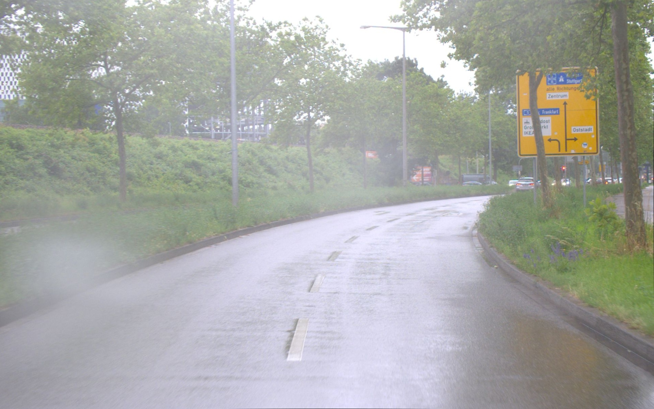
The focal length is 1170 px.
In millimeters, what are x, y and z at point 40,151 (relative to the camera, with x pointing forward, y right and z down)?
(77411, -18884, -3221)

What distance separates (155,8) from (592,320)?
141 feet

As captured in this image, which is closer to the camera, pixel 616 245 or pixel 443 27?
pixel 616 245

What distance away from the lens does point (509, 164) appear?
1647 inches

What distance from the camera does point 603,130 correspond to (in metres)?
41.0

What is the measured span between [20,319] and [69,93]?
1548 inches

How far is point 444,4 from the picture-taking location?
34526 mm

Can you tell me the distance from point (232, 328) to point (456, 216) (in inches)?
1217

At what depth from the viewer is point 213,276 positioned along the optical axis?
17.8 metres

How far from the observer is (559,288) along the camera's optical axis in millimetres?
14955

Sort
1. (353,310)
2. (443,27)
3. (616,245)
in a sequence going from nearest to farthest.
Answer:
(353,310), (616,245), (443,27)

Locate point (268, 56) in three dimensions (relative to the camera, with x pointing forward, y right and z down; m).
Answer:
(66.56, -3.24, -8.17)

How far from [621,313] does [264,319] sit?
372 centimetres

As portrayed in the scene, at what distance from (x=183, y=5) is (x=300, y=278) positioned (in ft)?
104

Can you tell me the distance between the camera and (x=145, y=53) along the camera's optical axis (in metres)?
47.7

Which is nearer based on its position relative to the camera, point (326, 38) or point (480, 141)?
point (480, 141)

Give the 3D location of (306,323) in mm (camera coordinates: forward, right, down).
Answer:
(12133, -191, 1270)

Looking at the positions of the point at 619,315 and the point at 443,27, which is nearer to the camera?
the point at 619,315

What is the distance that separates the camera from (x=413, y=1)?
115ft

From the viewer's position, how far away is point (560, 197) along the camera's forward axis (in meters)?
33.0

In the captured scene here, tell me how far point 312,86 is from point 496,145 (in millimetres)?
26253

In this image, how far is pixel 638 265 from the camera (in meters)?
16.3

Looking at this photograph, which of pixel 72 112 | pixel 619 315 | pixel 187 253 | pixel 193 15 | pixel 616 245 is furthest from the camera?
pixel 72 112
